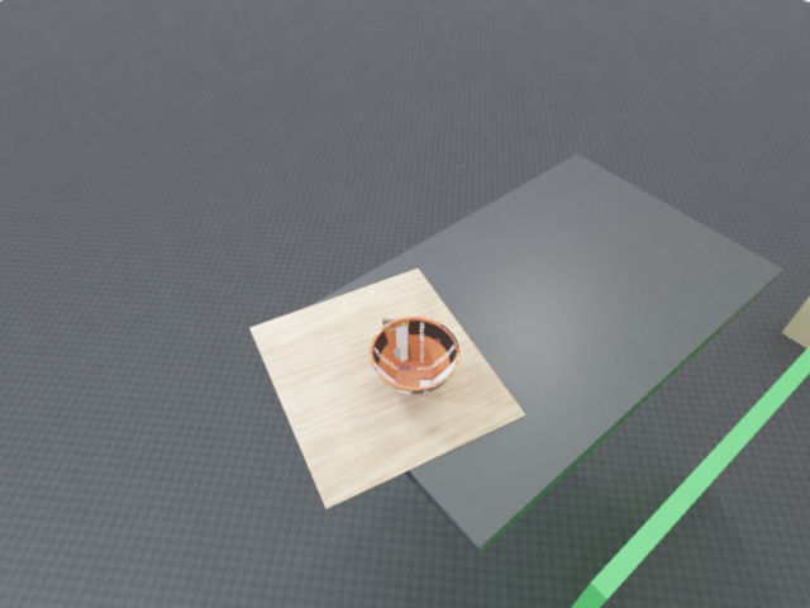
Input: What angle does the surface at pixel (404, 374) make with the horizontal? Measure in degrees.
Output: 1
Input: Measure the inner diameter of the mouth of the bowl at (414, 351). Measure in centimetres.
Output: 14.1
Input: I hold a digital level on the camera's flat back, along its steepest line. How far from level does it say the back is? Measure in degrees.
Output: 42
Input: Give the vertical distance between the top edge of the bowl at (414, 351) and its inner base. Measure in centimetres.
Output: 7.2
